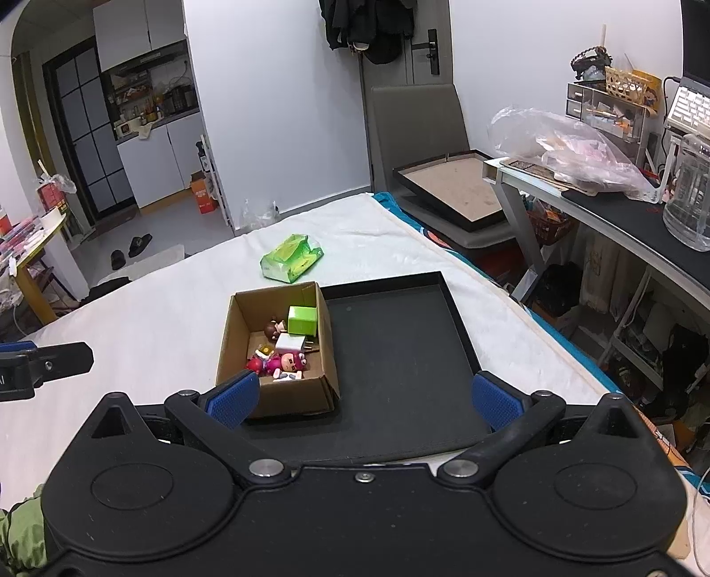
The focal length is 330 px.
**Question:** Determine whether the surface at (413, 17) is positioned farther from the camera than the surface at (136, 191).
**Answer:** No.

**Question:** From where this photo was taken, how far away is the surface at (413, 130)? A rough figure will do.
**Answer:** About 106 centimetres.

**Question:** how far the surface at (141, 232) from the surface at (140, 189)
A rough figure will do.
**Answer:** It comes to 51 centimetres.

**Question:** Depth comparison between the surface at (474, 297) and the surface at (141, 232): which is farther?
**Answer:** The surface at (141, 232) is the farther one.

**Question:** Of the surface at (140, 189) and the surface at (252, 239), which lies nearer to the camera?
**Answer:** The surface at (252, 239) is in front.

**Question:** What is the distance between the surface at (474, 297) and the surface at (252, 239), measured point to point? A rough figure will do.
**Answer:** Around 62 centimetres, point to point.

